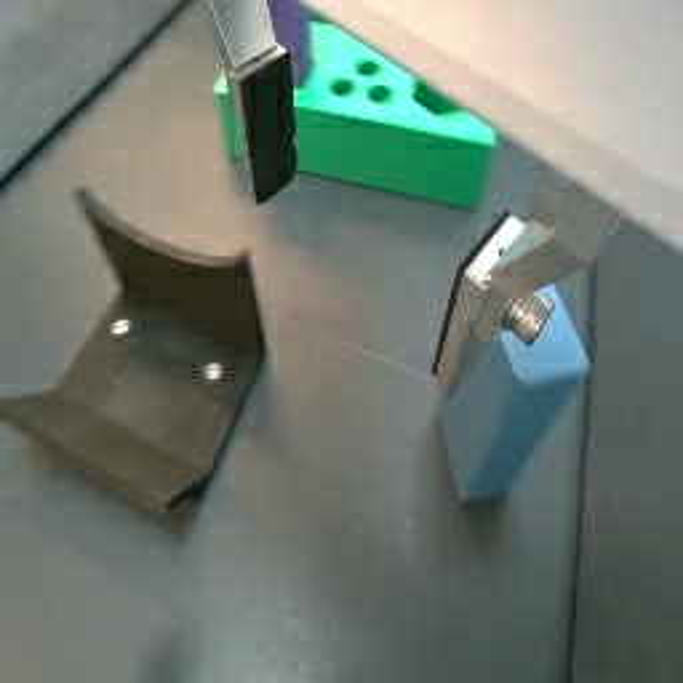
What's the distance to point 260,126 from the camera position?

138 mm

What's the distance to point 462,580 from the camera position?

226 mm

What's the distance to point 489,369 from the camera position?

186 mm

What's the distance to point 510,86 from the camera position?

70 mm

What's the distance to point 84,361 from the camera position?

283 mm

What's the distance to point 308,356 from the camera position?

291 mm

